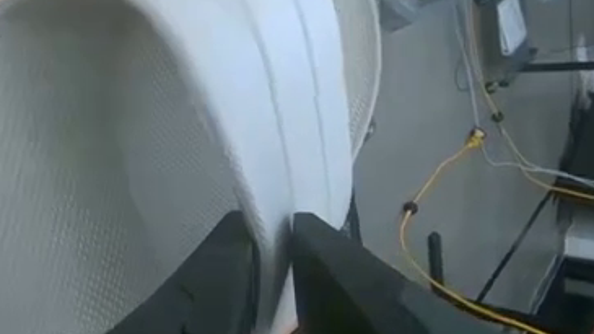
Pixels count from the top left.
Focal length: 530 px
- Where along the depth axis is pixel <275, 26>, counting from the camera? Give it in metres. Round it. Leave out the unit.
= 0.1
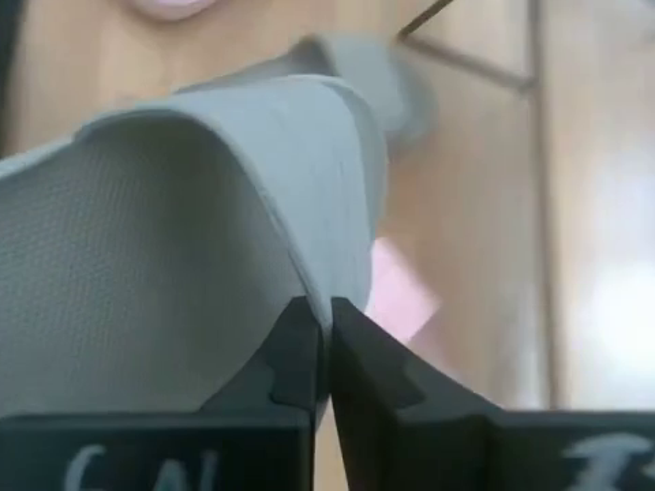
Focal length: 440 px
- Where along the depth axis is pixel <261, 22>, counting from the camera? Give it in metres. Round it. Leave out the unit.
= 0.4
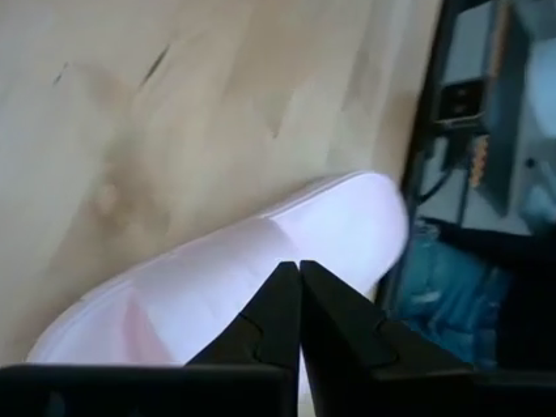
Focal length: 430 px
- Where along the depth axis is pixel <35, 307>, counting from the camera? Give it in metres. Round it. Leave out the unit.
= 0.2
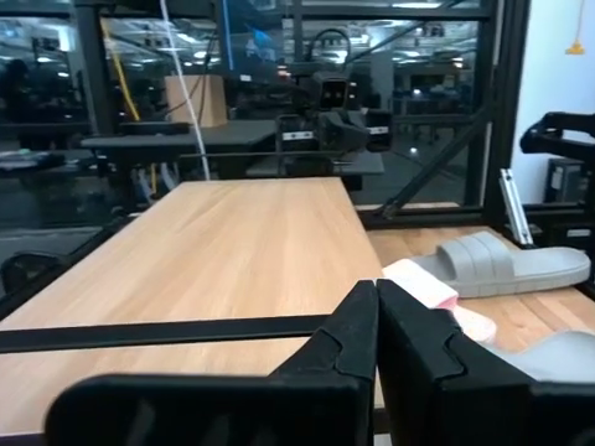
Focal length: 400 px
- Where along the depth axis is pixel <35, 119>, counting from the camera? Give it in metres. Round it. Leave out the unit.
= 2.9
